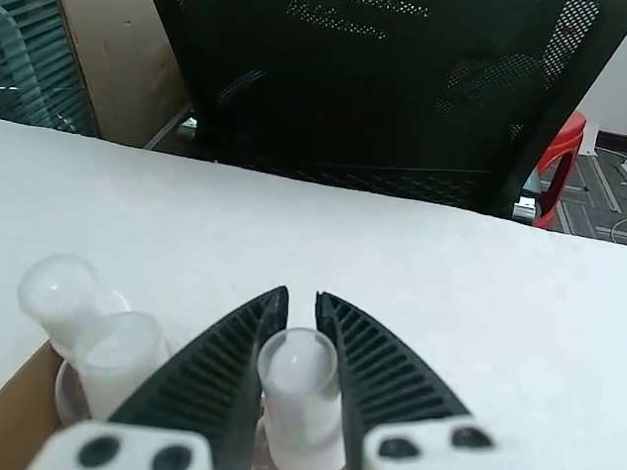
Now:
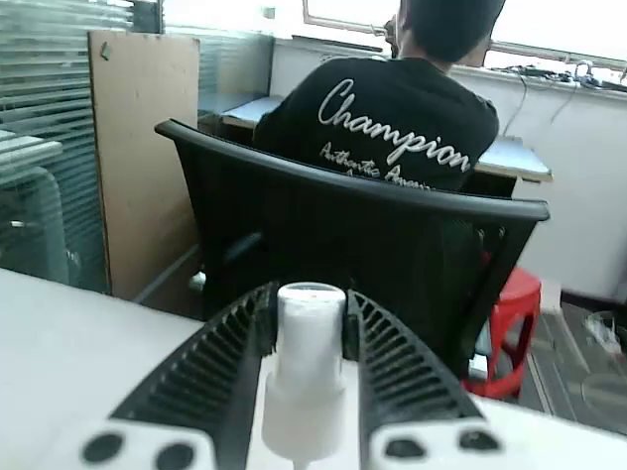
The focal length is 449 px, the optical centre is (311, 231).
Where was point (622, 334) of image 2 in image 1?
out of view
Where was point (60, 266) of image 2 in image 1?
[37, 121]
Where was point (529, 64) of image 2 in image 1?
out of view
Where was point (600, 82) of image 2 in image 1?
out of view
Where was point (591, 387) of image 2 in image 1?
[622, 230]
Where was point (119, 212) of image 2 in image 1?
[95, 54]
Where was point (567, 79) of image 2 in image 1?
out of view
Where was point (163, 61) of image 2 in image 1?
out of view
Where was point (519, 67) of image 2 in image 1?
out of view
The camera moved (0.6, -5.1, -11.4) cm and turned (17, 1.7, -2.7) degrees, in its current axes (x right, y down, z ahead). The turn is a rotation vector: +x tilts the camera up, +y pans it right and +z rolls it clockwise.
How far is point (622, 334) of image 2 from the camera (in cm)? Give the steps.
In image 1: out of view, so can't triangulate
Depth: about 194.2 cm
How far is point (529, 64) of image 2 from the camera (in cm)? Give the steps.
In image 1: out of view, so can't triangulate
Depth: about 201.6 cm
